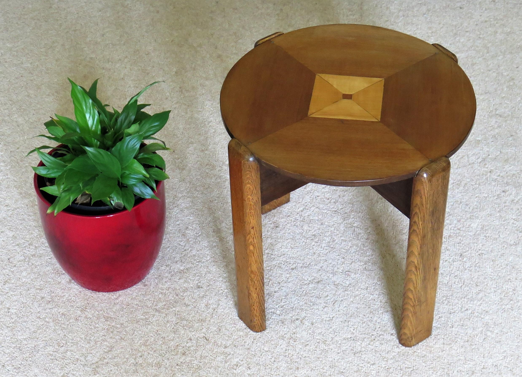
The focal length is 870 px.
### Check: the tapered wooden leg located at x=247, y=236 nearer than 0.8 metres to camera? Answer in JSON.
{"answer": false}

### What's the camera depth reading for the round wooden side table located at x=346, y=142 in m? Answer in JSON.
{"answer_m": 1.42}

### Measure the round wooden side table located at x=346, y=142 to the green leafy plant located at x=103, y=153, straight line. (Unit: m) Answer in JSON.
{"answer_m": 0.40}

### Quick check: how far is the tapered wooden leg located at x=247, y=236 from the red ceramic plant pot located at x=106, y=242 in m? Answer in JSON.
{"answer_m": 0.26}

